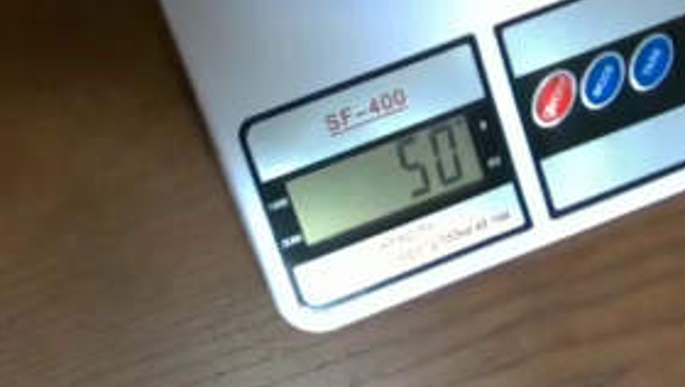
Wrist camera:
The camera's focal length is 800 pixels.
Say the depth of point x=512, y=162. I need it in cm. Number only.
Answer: 22.5
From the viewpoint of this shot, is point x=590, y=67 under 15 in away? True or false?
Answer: True.
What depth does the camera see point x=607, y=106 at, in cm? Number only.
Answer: 23.0
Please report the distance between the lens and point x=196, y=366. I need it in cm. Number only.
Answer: 22.5
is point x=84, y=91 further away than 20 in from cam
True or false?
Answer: False.
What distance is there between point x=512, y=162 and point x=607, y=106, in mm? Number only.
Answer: 30
